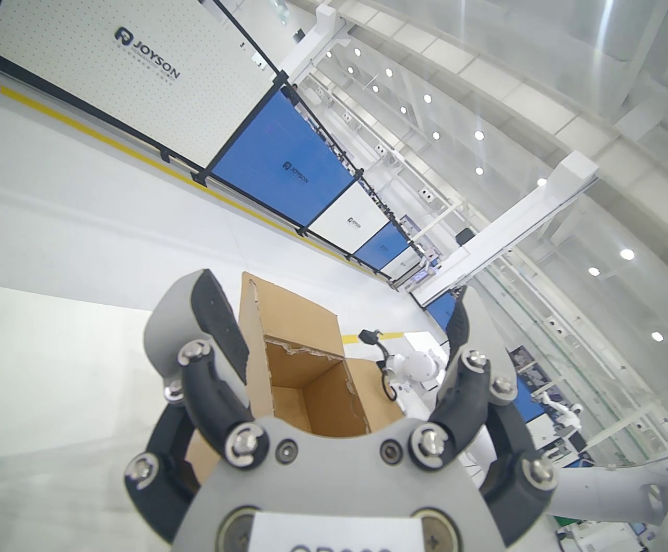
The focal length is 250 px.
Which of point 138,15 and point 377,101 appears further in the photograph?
point 377,101

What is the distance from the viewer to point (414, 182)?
7160 millimetres

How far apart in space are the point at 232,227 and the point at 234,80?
3.676 feet

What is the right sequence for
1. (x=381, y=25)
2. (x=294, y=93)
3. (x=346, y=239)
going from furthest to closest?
(x=381, y=25) → (x=346, y=239) → (x=294, y=93)

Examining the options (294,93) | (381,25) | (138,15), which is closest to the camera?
(138,15)

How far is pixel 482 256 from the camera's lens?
18.004 feet

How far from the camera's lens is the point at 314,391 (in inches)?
24.22

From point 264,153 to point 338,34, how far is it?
19.978ft

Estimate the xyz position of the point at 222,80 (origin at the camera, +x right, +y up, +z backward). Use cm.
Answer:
(-86.6, 144.1, -175.8)

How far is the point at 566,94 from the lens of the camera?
4.163 meters

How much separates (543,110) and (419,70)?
3.031 meters

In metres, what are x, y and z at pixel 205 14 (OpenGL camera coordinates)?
(-0.844, 1.644, -1.427)

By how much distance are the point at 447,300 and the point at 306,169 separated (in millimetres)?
5422

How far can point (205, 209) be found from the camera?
6.706ft

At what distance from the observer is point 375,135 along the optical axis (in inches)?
277.05

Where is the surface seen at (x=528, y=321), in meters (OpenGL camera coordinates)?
(5.382, -1.281, -6.905)

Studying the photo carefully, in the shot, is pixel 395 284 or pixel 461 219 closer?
pixel 395 284

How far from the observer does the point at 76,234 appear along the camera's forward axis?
106.0cm

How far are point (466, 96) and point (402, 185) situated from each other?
251.0cm

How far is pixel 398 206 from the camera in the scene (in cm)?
722.9

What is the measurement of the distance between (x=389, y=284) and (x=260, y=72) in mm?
4815

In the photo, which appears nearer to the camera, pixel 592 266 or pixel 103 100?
pixel 103 100

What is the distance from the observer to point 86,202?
1.201 m
